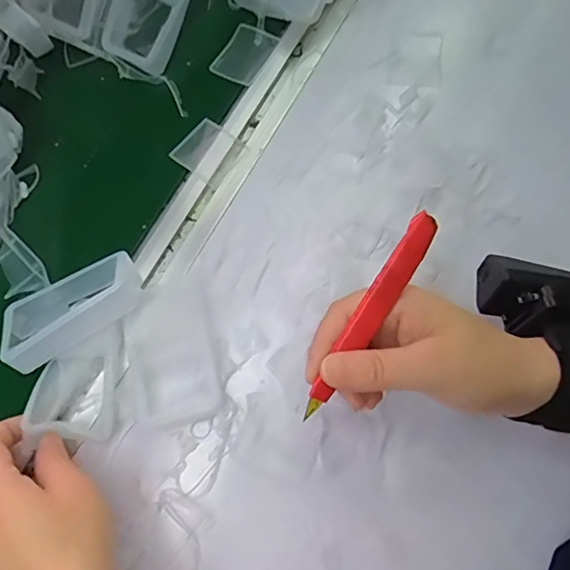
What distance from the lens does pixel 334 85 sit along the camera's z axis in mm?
433

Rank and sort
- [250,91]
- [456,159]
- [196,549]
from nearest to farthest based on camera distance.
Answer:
[196,549], [456,159], [250,91]

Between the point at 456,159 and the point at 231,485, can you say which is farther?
the point at 456,159

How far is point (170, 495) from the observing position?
331 millimetres

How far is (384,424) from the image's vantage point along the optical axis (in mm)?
335

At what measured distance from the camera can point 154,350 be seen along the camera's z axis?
0.350 metres

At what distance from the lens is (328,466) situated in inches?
12.84

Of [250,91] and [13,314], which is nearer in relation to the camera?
[13,314]

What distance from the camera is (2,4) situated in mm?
375

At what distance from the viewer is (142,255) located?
0.387 m

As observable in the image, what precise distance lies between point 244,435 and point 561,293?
0.210 metres

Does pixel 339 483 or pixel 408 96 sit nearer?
pixel 339 483

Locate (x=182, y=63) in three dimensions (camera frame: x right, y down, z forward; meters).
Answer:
(-0.089, -0.192, 0.452)

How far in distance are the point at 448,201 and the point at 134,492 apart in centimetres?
29.3

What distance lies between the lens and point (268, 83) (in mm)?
441

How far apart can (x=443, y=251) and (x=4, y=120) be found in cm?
34.0

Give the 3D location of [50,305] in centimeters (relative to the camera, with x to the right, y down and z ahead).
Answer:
(-16.9, 1.5, 37.5)

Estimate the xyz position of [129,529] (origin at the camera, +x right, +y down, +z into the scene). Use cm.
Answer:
(-9.7, 15.2, 32.3)

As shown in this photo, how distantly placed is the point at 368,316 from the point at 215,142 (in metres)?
0.228

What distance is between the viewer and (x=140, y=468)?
0.336 meters

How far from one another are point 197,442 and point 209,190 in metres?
0.188

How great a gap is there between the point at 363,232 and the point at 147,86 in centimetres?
23.1

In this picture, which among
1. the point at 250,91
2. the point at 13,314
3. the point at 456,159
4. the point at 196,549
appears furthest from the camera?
the point at 250,91
